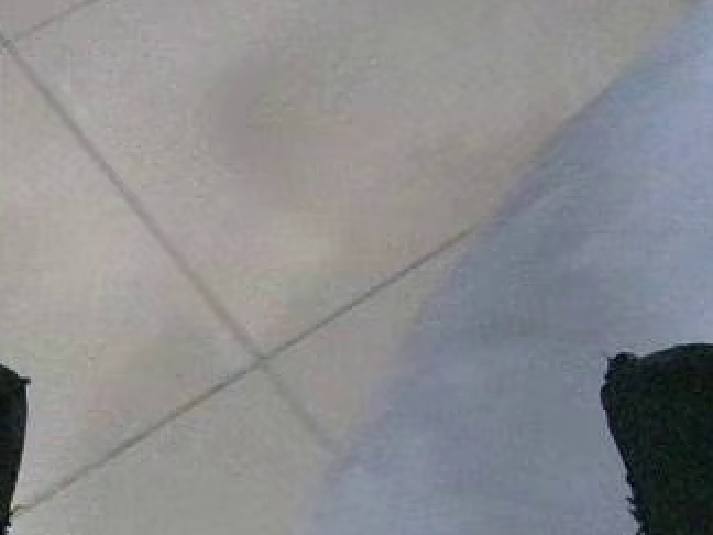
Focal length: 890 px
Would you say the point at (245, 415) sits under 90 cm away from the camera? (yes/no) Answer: yes
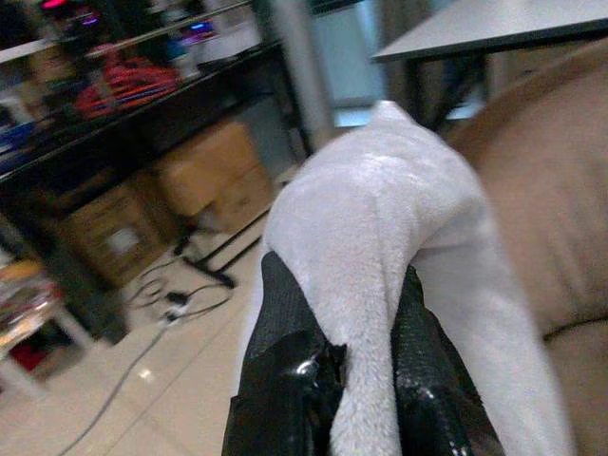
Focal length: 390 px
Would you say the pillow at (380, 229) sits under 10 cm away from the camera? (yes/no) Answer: yes
